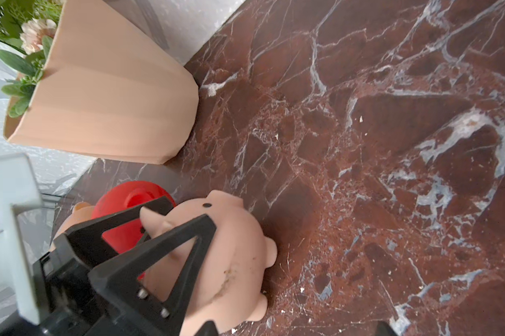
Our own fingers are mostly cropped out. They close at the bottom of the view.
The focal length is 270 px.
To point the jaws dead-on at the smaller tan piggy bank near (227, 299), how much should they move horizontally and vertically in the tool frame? The gripper should go 5.3 cm to the left and 9.0 cm down.
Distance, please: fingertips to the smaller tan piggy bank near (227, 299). About 13.9 cm straight-line.
